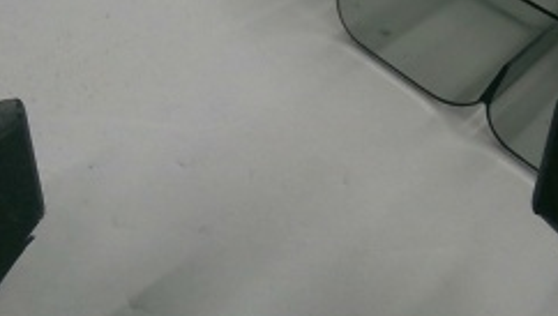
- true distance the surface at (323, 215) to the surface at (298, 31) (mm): 74
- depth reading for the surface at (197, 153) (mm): 141
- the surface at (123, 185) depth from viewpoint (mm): 132
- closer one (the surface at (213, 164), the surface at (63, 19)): surface at (213, 164)
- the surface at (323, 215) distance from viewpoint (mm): 134
